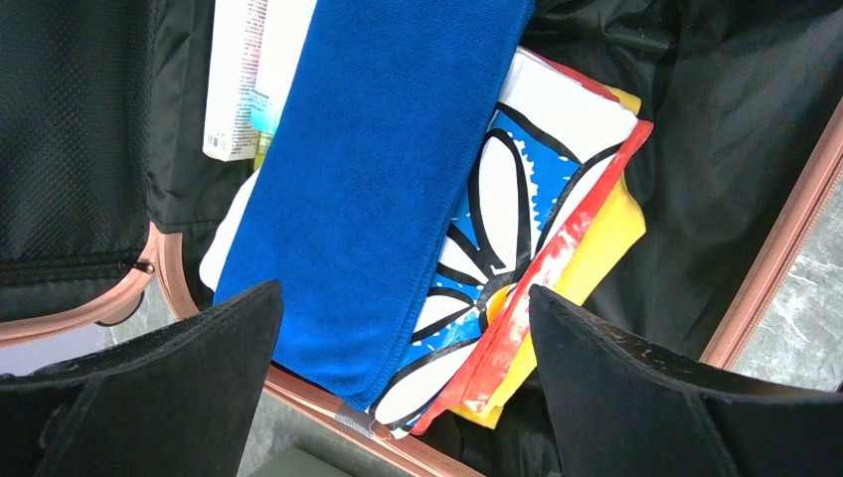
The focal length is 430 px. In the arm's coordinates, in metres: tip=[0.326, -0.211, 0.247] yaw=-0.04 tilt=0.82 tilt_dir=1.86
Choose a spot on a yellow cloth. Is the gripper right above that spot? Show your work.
Yellow cloth: pixel (615, 229)
Where the gripper would land: (476, 247)
Gap right in the picture ≈ 0.083 m
Gap up in the picture ≈ 0.010 m
Picture right, in the arm's axes = (cos(yaw), sin(yaw)) = (cos(-0.04), sin(-0.04)) = (0.999, -0.040)
Picture up, in the arm's axes = (-sin(yaw), cos(yaw)) = (0.040, 0.999)
Move = gap right · picture right + gap up · picture up = 0.083 · (0.999, -0.040) + 0.010 · (0.040, 0.999) = (0.083, 0.007) m
Target = tip + move = (0.326, -0.211) + (0.083, 0.007) = (0.409, -0.204) m
Length of the move = √(0.083² + 0.007²) = 0.083 m
Lined up (within 0.02 m)? 0.083 ≥ 0.02, so no
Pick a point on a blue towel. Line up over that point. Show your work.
Blue towel: pixel (405, 60)
Where the gripper would land: (476, 247)
Gap right in the picture ≈ -0.049 m
Gap up in the picture ≈ 0.114 m
Picture right, in the arm's axes = (cos(yaw), sin(yaw)) = (cos(-0.04), sin(-0.04)) = (0.999, -0.040)
Picture up, in the arm's axes = (-sin(yaw), cos(yaw)) = (0.040, 0.999)
Move = gap right · picture right + gap up · picture up = -0.049 · (0.999, -0.040) + 0.114 · (0.040, 0.999) = (-0.044, 0.116) m
Target = tip + move = (0.326, -0.211) + (-0.044, 0.116) = (0.282, -0.095) m
Length of the move = √((-0.044)² + 0.116²) = 0.124 m
Lined up before the move (within 0.02 m)? 0.124 ≥ 0.02, so no
